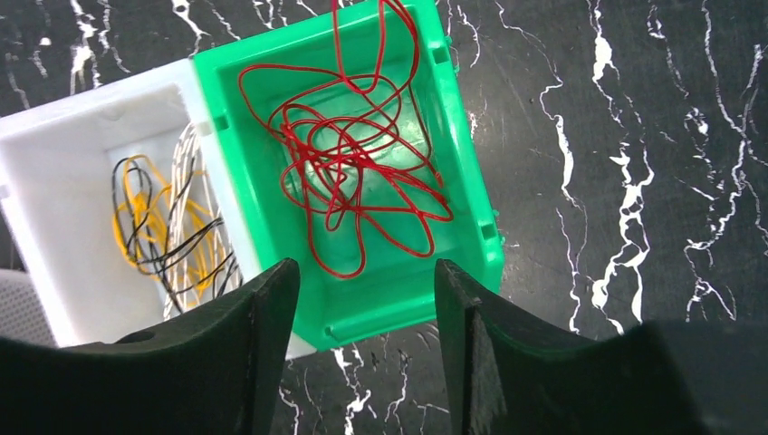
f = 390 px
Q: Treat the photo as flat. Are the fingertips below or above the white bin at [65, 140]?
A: Below.
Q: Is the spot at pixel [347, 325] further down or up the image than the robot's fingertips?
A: Down.
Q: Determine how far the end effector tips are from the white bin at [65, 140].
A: 189 mm.
